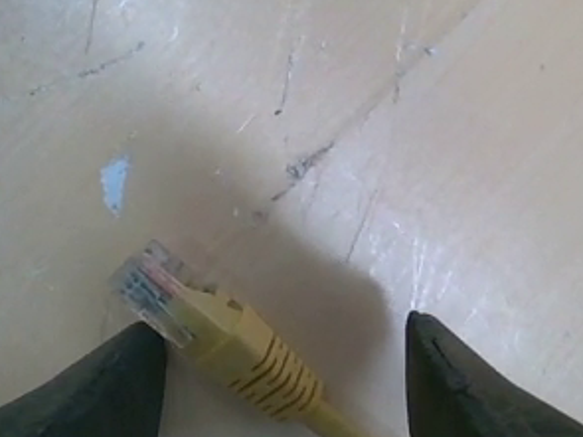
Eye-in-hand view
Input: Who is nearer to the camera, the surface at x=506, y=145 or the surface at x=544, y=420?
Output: the surface at x=544, y=420
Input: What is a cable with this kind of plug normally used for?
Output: Connecting devices to a network
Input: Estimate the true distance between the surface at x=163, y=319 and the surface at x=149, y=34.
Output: 52 mm
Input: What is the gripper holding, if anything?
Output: Nothing; its jaws are open
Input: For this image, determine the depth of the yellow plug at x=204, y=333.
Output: 142 mm
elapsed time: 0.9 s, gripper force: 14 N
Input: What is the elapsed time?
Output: 0.9 s
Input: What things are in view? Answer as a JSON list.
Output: ["yellow network cable", "scratched surface", "gripper fingers"]
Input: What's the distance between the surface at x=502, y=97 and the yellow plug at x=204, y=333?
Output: 76 mm
